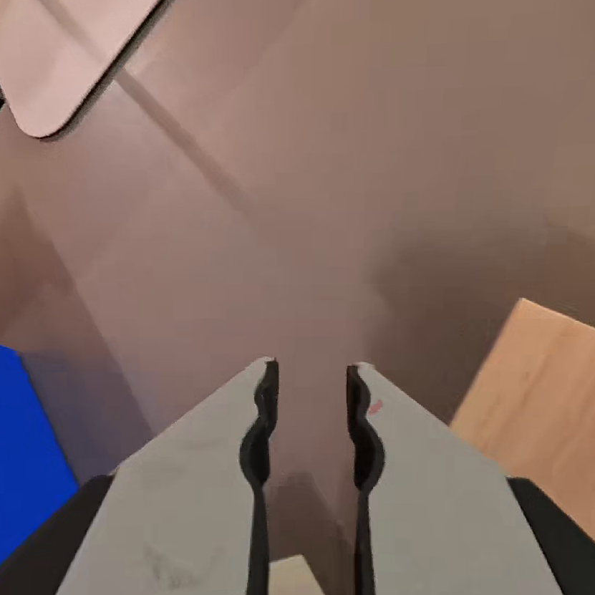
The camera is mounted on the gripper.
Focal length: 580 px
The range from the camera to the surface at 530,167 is 7.6 inches.
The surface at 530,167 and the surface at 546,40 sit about 1.6 inches from each other.
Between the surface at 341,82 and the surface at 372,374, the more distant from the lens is the surface at 341,82.
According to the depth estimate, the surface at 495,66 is 8.1 inches from the camera.
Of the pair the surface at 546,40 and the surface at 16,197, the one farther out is the surface at 16,197.
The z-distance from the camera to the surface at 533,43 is 7.9 inches.
